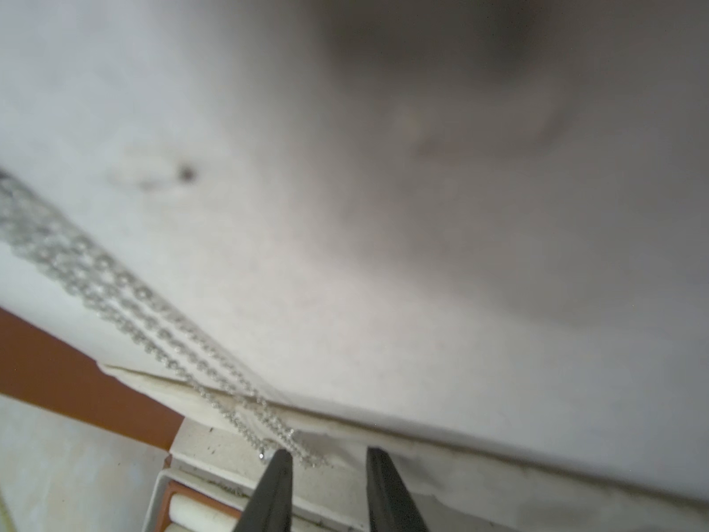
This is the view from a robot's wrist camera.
Given 7.2 centimeters, is the spot at pixel (248, 457) nearer the camera than that?
=> No.
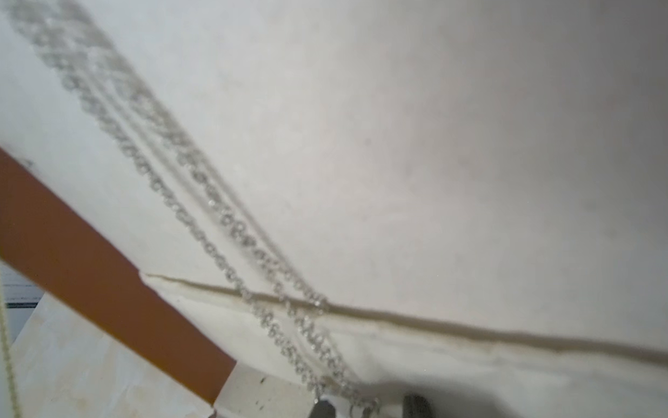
Given 3 centimeters, is the spot at pixel (83, 106) nearer the camera than that?
=> No.
